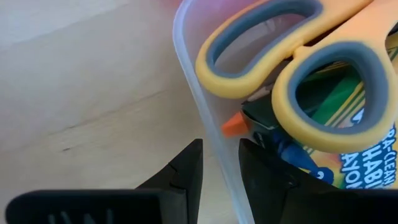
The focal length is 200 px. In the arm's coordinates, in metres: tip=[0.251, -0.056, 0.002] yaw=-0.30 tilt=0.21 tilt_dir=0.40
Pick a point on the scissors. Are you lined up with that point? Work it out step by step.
Scissors: at (298, 69)
Going straight down, the gripper lands at: (215, 142)
Gap right in the picture ≈ 0.022 m
Gap up in the picture ≈ 0.043 m
Picture right, in the arm's axes = (cos(yaw), sin(yaw)) = (cos(-0.30), sin(-0.30)) = (0.955, -0.296)
Picture up, in the arm's axes = (-sin(yaw), cos(yaw)) = (0.296, 0.955)
Move = gap right × picture right + gap up × picture up = 0.022 × (0.955, -0.296) + 0.043 × (0.296, 0.955) = (0.034, 0.035) m
New position = tip + move = (0.251, -0.056) + (0.034, 0.035) = (0.285, -0.021) m
Length of the move = √(0.034² + 0.035²) = 0.049 m
Lined up (within 0.02 m)? 0.049 ≥ 0.02, so no
